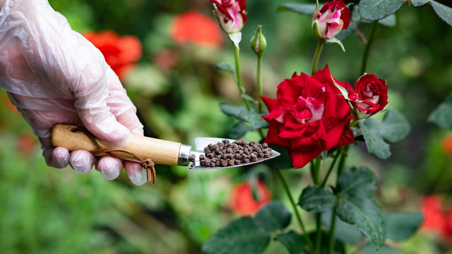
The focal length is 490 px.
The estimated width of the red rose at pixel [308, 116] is 8.6cm.
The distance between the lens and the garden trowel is 43.9cm.
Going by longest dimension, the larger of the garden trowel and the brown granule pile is the garden trowel.
